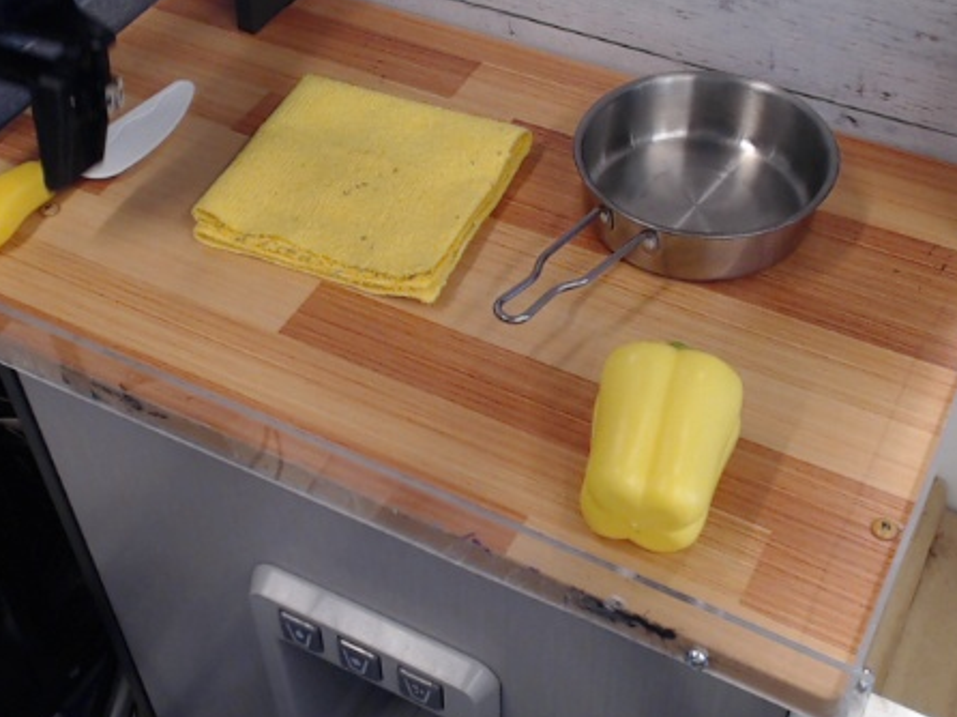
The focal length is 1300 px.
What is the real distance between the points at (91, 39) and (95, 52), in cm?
0.6
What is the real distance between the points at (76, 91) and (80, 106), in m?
0.007
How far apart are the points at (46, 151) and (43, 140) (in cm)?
0.5
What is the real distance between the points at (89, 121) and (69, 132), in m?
0.02
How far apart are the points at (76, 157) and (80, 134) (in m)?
0.009
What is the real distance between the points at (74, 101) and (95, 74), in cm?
1.3
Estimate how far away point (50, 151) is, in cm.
47.9
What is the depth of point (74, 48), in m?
0.47
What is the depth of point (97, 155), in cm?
50.3
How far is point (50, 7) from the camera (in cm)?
47.0
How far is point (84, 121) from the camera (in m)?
0.49
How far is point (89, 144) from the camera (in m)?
0.50
